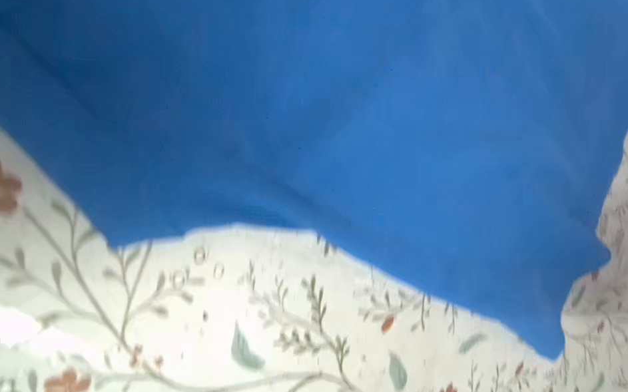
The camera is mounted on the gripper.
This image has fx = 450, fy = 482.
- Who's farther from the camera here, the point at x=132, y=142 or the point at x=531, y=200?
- the point at x=531, y=200
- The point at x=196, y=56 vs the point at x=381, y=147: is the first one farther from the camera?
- no
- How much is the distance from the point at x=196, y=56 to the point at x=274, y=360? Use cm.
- roughly 13.9 centimetres
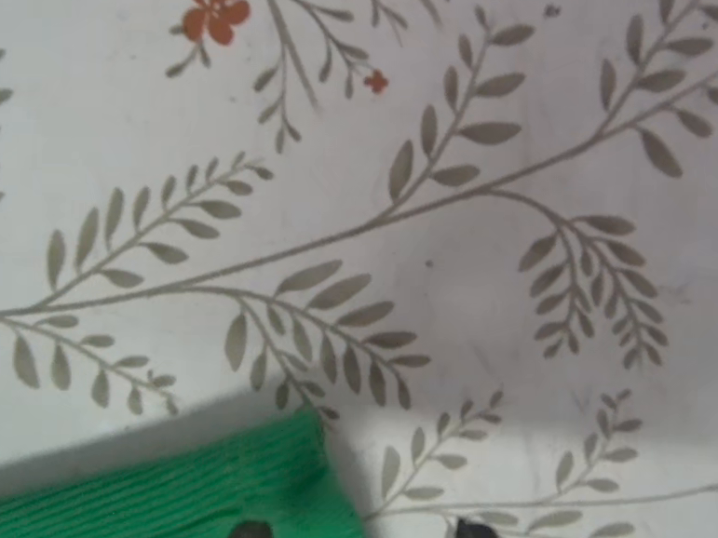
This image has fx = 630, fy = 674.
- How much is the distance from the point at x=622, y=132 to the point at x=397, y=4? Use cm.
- roughly 4.7 centimetres
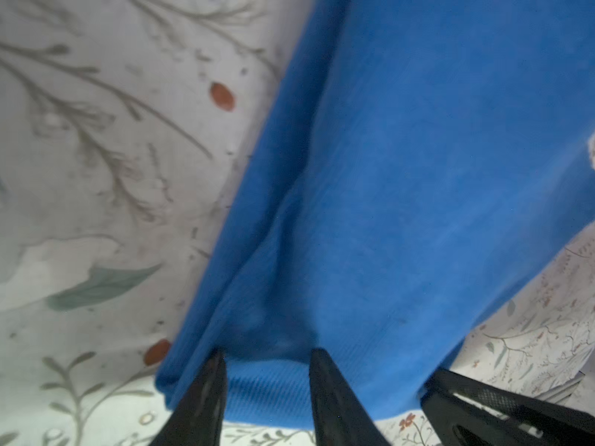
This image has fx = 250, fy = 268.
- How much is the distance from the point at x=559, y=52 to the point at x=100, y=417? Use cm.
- roughly 20.2 centimetres
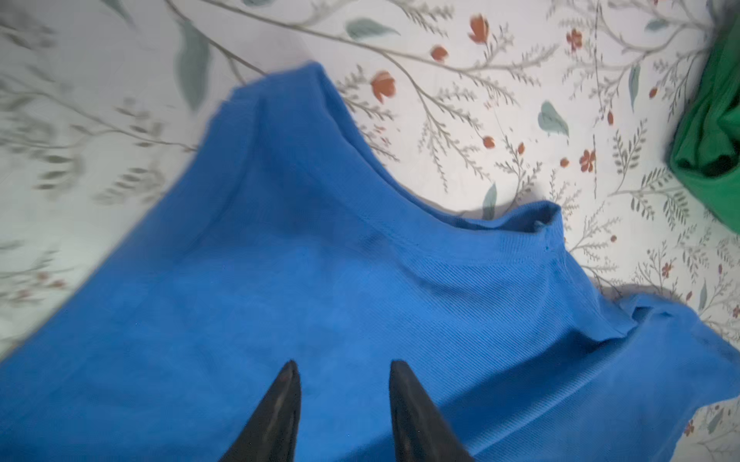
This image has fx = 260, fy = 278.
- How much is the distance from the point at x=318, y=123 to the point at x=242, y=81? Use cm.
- roughly 4.1 centimetres
